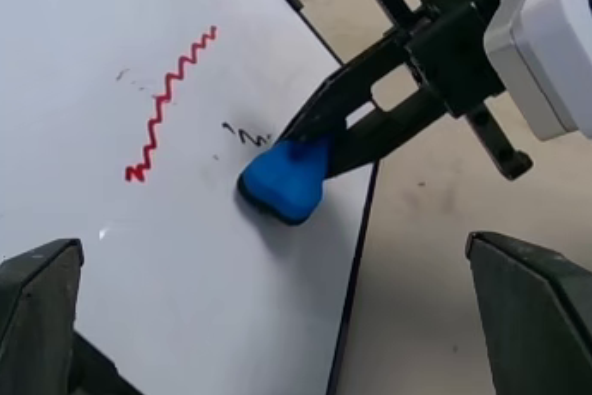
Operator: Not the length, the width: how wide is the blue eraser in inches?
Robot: 0.7 in
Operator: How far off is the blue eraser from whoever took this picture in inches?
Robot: 6.3 in
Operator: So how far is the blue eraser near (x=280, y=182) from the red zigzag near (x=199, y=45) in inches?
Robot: 1.8 in
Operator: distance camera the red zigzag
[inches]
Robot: 6.9 in
